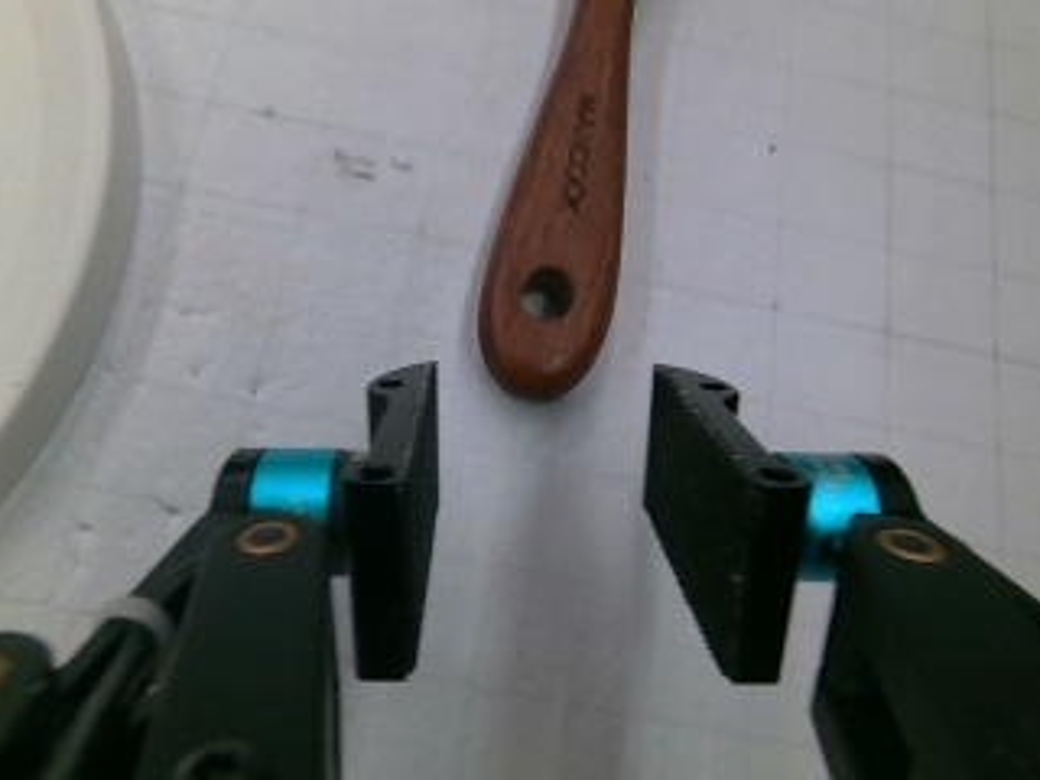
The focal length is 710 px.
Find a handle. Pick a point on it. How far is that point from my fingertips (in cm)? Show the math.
Where the fingertips would meet: pixel (538, 436), depth ≈ 11.4 cm
Handle: pixel (557, 245), depth ≈ 12.8 cm
Ahead = object depth − fingertip depth = 12.8 − 11.4 = 1.4 cm
Right of the fingertips ≈ 0.5 cm
Down from the fingertips ≈ -3.4 cm
Straight-line distance = √(ahead² + right² + down²) = √(1.4² + 0.5² + (-3.4)²) = 3.7 cm
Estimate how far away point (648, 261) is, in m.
0.141
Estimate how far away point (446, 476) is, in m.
0.127
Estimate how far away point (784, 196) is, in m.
0.148
